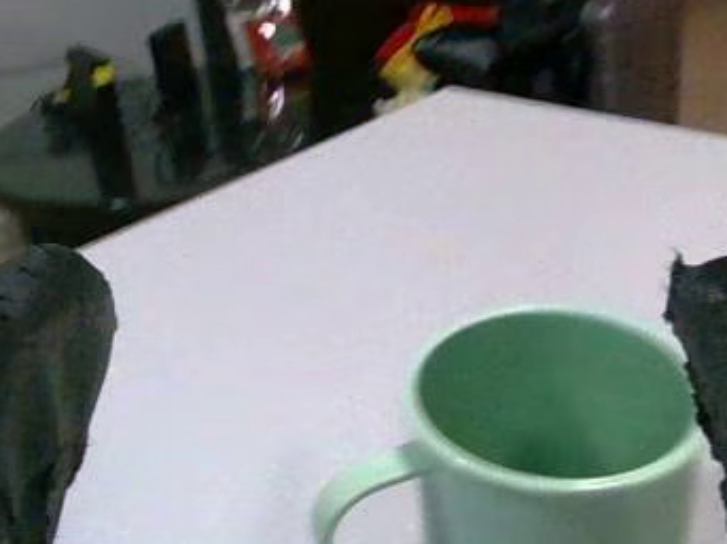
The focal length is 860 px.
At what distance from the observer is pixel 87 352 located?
0.09 m

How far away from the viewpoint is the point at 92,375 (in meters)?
0.09

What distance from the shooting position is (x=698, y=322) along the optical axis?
0.10 meters

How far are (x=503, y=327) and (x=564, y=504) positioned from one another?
7.1 cm

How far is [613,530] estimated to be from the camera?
22.4cm

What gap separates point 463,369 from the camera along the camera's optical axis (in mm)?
278

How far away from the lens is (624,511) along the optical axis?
0.22 m

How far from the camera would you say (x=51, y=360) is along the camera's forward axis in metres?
0.08

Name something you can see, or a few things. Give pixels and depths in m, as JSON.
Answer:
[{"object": "green mug", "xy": [556, 492], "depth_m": 0.219}]

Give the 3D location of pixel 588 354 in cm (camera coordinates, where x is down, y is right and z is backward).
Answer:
(2.6, 7.2, -27.9)

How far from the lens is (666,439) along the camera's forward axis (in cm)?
26.4

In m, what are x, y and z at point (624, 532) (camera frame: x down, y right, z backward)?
(0.066, 0.066, -0.225)
